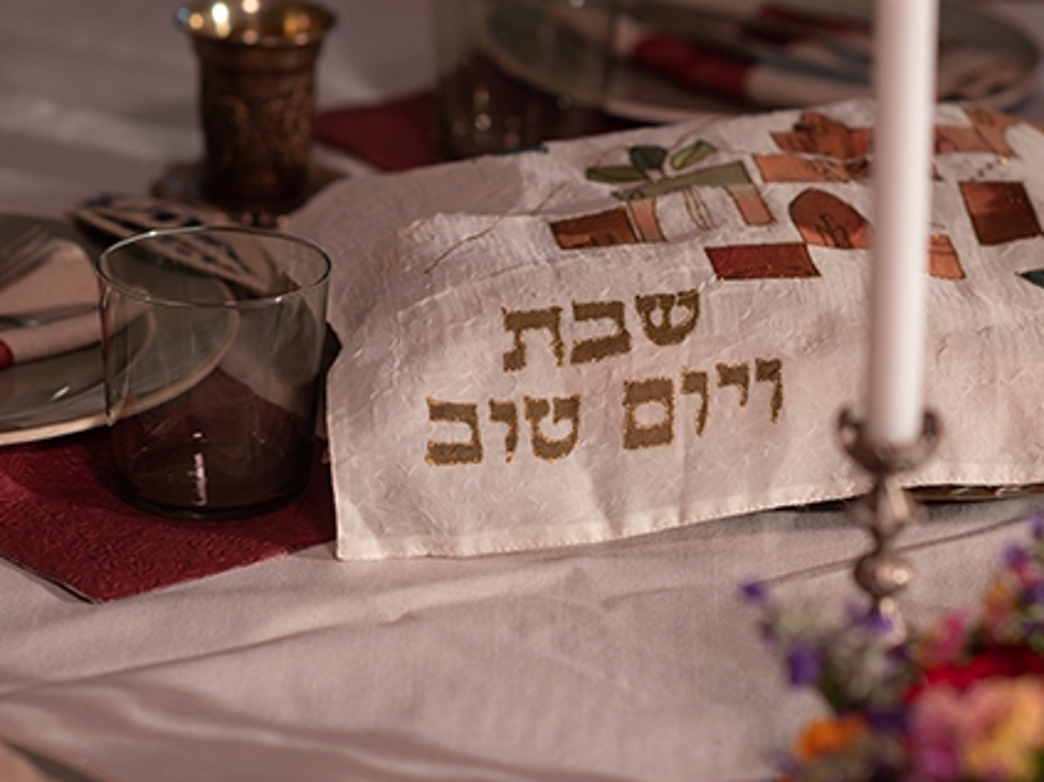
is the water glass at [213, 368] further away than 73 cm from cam yes
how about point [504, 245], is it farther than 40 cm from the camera yes
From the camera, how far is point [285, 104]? 120 cm
